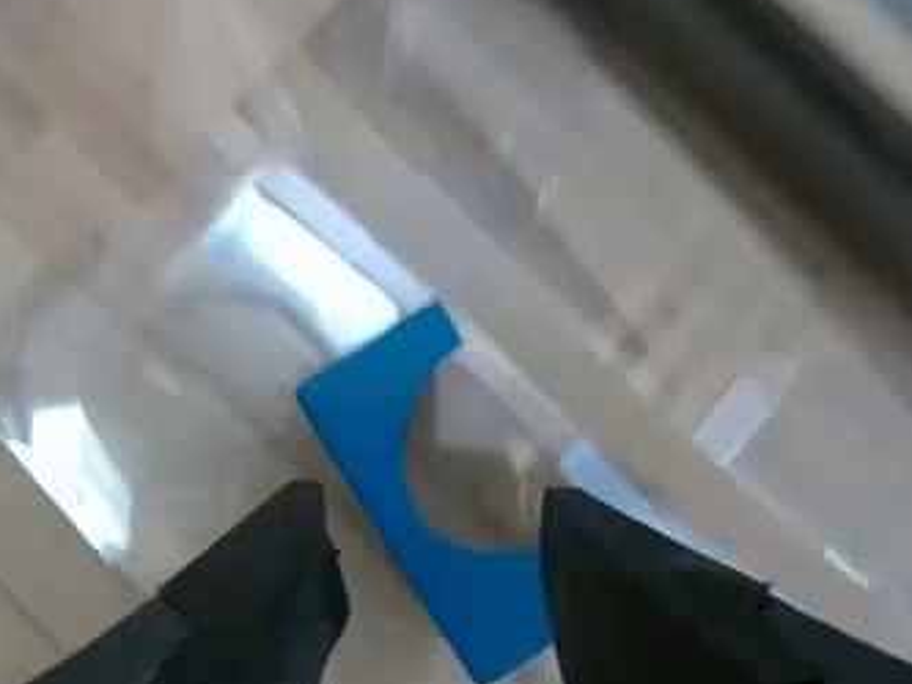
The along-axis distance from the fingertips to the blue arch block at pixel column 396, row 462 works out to 4.6 cm.
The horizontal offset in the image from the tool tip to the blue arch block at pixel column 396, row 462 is 0.3 cm to the left.
